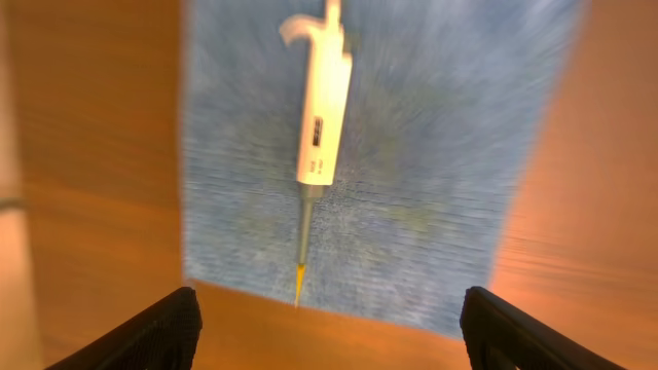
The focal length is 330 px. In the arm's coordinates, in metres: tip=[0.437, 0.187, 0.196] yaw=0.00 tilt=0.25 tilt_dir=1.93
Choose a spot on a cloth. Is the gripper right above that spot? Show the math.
Cloth: at (442, 154)
Going straight down, the gripper lands at: (358, 174)
Offset right in the picture ≈ 0.069 m
Offset up in the picture ≈ 0.019 m
Picture right, in the arm's axes = (cos(yaw), sin(yaw)) = (cos(0.00), sin(0.00)) = (1.000, 0.000)
Picture up, in the arm's axes = (-sin(yaw), cos(yaw)) = (0.000, 1.000)
Move = offset right × picture right + offset up × picture up = 0.069 × (1.000, 0.000) + 0.019 × (0.000, 1.000) = (0.069, 0.019) m
Goal = tip + move = (0.437, 0.187) + (0.069, 0.019) = (0.506, 0.206) m
Distance to move = √(0.069² + 0.019²) = 0.072 m
Lined up (within 0.02 m)? 0.072 ≥ 0.02, so no
